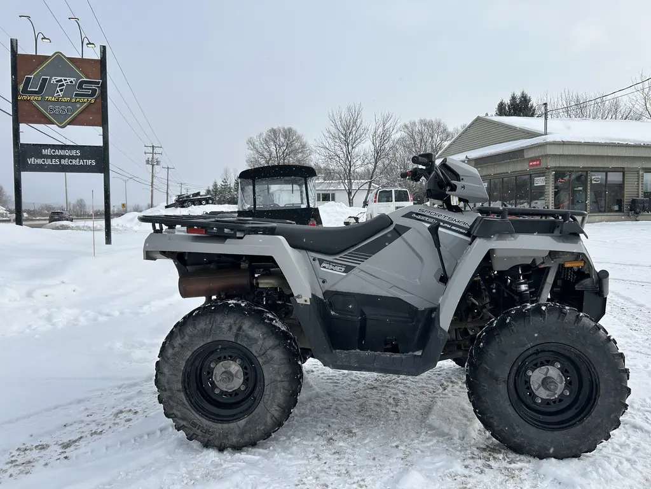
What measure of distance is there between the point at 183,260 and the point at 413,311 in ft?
5.61

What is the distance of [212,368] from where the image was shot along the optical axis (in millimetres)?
2764

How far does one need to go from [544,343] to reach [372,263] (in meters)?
1.12

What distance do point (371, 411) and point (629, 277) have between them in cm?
751

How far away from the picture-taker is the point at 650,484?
7.45 feet

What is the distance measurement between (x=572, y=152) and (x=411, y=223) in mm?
21895

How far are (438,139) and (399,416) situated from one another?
56.1 m

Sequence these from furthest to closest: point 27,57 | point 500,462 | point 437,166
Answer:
point 27,57, point 437,166, point 500,462

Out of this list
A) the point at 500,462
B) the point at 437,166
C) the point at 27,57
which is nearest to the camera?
the point at 500,462

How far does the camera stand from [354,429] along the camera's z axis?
9.69ft

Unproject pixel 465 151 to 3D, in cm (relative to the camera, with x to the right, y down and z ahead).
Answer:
(956, -633, 2944)

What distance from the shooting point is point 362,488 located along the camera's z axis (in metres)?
2.30

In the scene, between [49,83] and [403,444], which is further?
[49,83]

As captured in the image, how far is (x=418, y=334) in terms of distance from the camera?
2.82 m

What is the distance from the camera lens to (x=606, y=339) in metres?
2.46

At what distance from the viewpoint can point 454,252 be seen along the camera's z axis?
283cm

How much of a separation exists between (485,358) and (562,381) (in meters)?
0.47

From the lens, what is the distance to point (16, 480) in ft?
7.86

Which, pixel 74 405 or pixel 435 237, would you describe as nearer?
pixel 435 237

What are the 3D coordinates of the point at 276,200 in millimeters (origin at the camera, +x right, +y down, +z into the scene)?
(-1228, -1115, 10852)

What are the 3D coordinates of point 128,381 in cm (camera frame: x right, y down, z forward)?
(-174, 120, 379)

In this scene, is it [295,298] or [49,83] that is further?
[49,83]

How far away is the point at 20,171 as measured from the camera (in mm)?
13141
